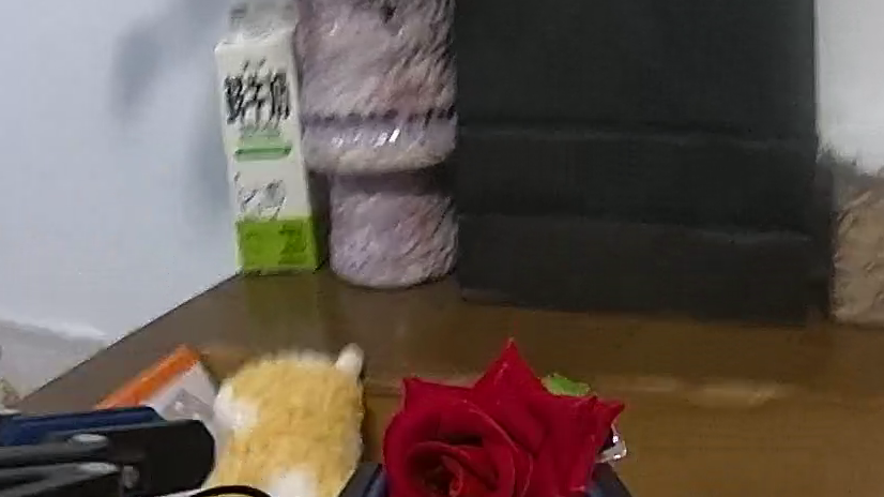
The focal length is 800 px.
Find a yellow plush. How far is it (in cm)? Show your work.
Position in the image: (290, 417)
Endpoints: (215, 416), (360, 433)
Size in the image = √((360 - 215)² + (433 - 416)²) = 146 px
Physical size ≈ 5.8 cm
Depth = focal length · physical size / size in the image = 800 · 5.8 / 146 = 31.8 cm
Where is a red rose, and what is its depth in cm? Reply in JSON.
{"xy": [486, 465], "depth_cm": 13.3}
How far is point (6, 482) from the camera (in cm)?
11.7
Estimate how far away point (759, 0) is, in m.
0.46
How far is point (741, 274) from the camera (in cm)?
51.8
